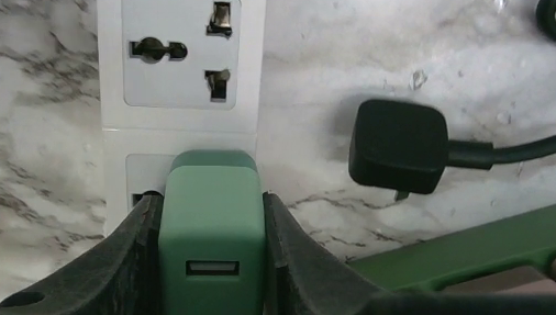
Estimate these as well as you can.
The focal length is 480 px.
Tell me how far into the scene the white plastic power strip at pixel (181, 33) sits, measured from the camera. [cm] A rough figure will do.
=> About 13 cm.
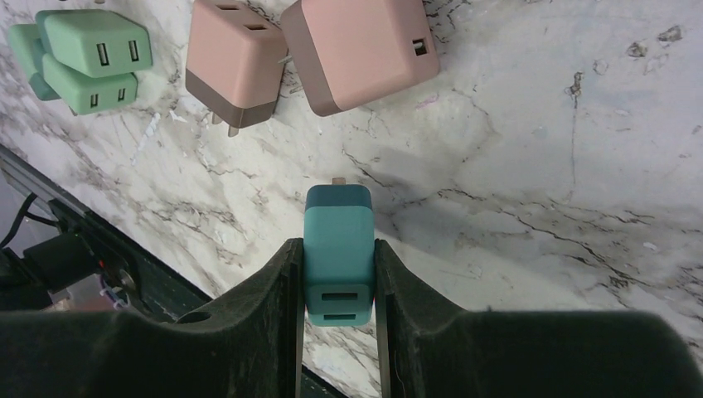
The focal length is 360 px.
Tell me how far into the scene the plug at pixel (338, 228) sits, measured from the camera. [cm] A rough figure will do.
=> About 14 cm.
